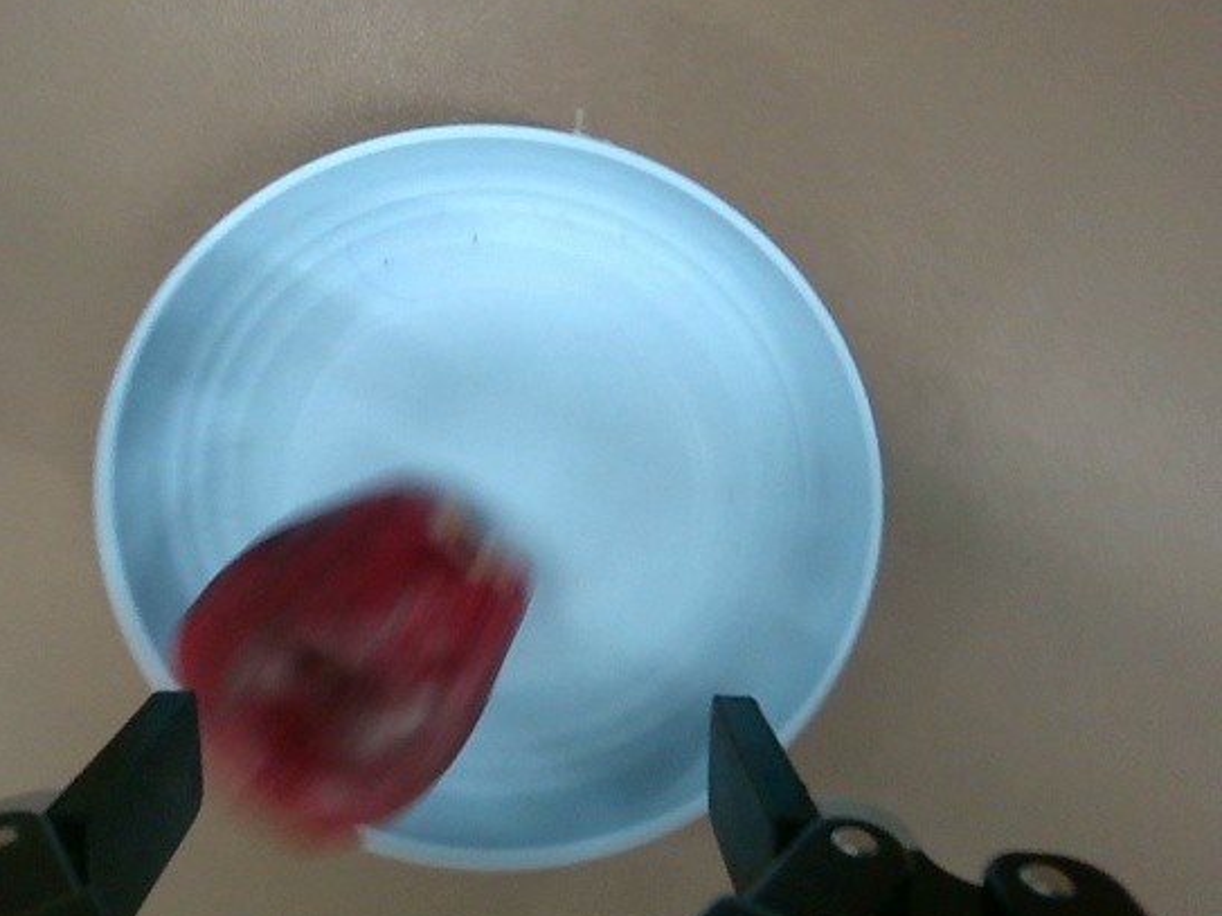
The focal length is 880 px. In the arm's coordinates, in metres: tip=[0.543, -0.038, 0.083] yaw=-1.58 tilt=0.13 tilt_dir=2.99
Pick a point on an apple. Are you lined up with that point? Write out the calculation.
Apple: at (358, 660)
Going straight down, the gripper lands at: (463, 674)
Error right in the image ≈ -0.021 m
Error up in the image ≈ 0.007 m
Image right, in the arm's axes = (cos(yaw), sin(yaw)) = (cos(-1.58), sin(-1.58)) = (-0.009, -1.000)
Image up, in the arm's axes = (-sin(yaw), cos(yaw)) = (1.000, -0.009)
Move = error right × image right + error up × image up = -0.021 × (-0.009, -1.000) + 0.007 × (1.000, -0.009) = (0.007, 0.021) m
New position = tip + move = (0.543, -0.038) + (0.007, 0.021) = (0.550, -0.017) m
Distance to move = √(0.007² + 0.021²) = 0.022 m
Lined up (within 0.02 m)? 0.022 ≥ 0.02, so no
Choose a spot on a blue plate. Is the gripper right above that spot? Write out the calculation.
Blue plate: at (683, 385)
Going straight down, the gripper lands at: (463, 674)
Error right in the image ≈ 0.057 m
Error up in the image ≈ 0.054 m
Image right, in the arm's axes = (cos(yaw), sin(yaw)) = (cos(-1.58), sin(-1.58)) = (-0.009, -1.000)
Image up, in the arm's axes = (-sin(yaw), cos(yaw)) = (1.000, -0.009)
Move = error right × image right + error up × image up = 0.057 × (-0.009, -1.000) + 0.054 × (1.000, -0.009) = (0.053, -0.057) m
New position = tip + move = (0.543, -0.038) + (0.053, -0.057) = (0.596, -0.095) m
Distance to move = √(0.053² + (-0.057)²) = 0.078 m
Lined up (within 0.02 m)? 0.078 ≥ 0.02, so no
